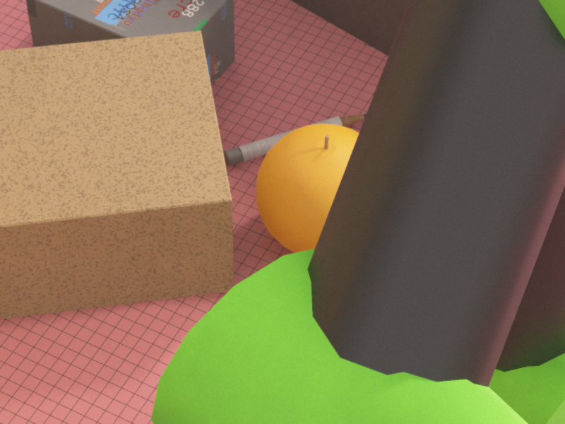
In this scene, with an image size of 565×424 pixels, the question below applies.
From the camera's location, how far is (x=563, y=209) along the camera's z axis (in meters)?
0.517

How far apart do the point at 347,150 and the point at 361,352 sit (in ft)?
1.341

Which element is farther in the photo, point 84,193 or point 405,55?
point 84,193

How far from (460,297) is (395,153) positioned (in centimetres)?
4.6

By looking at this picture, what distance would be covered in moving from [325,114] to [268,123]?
3.9cm

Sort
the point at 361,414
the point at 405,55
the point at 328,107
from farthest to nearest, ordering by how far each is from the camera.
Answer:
the point at 328,107, the point at 405,55, the point at 361,414

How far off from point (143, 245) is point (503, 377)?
246 millimetres

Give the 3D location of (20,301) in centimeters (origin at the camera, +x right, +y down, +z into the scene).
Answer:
(-15.2, 5.2, 80.1)

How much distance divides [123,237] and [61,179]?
4.7 cm

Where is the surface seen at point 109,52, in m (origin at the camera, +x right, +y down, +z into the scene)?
(-0.105, -0.097, 0.839)

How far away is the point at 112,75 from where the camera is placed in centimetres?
82.7

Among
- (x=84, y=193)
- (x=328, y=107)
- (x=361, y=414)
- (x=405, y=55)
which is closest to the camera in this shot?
(x=361, y=414)

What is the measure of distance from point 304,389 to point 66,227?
0.384m

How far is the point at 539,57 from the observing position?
40.1cm

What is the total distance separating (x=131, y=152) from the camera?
785 millimetres

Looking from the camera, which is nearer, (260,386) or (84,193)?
(260,386)

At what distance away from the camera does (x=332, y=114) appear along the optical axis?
3.034ft

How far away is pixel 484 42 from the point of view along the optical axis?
40.1cm

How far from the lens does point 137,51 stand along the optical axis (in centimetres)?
84.0

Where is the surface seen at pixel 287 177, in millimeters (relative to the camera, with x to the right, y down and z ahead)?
(3, -20, 797)

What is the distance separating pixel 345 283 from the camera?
40.6 centimetres

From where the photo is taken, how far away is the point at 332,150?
800 millimetres
